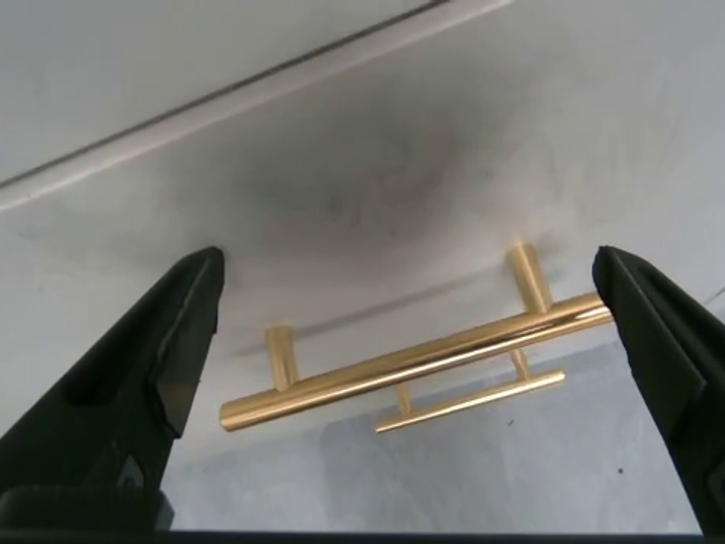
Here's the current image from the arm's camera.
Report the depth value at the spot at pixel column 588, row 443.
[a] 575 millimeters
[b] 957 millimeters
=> [a] 575 millimeters
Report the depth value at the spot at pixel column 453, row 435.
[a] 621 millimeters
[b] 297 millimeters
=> [a] 621 millimeters
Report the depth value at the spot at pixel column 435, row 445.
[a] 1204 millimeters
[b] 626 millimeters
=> [b] 626 millimeters
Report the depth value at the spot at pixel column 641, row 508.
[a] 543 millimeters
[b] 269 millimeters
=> [a] 543 millimeters
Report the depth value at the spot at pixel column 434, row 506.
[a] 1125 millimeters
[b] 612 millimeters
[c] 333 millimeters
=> [b] 612 millimeters
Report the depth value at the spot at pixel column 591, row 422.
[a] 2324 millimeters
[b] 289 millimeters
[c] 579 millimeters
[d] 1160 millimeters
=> [c] 579 millimeters
